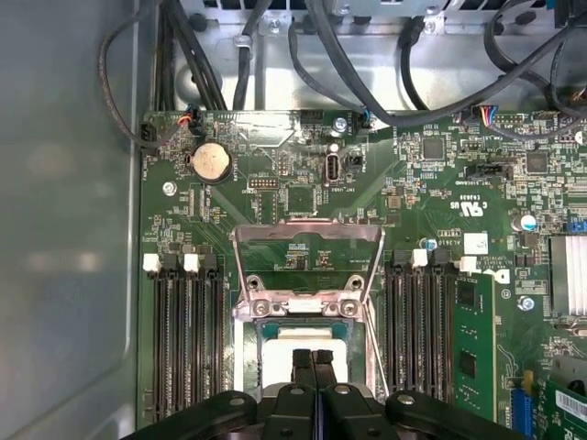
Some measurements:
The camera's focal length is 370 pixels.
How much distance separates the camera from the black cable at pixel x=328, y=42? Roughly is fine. About 6 inches.
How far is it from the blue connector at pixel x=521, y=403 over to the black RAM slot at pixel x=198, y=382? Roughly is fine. About 7 inches.
